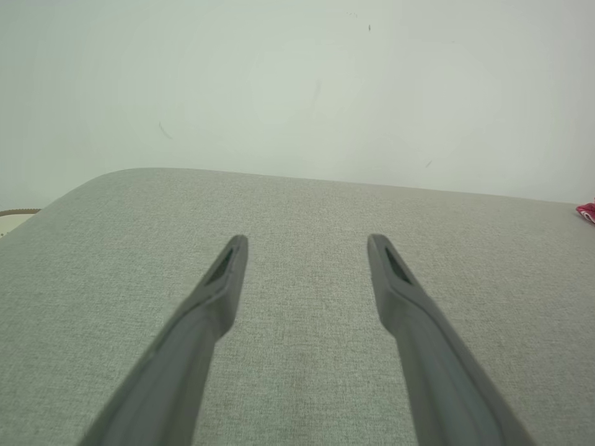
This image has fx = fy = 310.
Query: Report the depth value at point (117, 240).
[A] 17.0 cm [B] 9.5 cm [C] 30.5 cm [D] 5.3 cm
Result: C
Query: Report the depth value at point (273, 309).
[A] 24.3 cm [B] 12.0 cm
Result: A
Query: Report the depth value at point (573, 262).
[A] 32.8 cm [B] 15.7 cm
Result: A
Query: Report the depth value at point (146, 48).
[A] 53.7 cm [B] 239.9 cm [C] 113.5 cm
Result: A
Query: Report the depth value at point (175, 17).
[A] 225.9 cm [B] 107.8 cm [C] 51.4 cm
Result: C
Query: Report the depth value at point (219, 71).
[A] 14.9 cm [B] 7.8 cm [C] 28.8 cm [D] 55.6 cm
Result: D
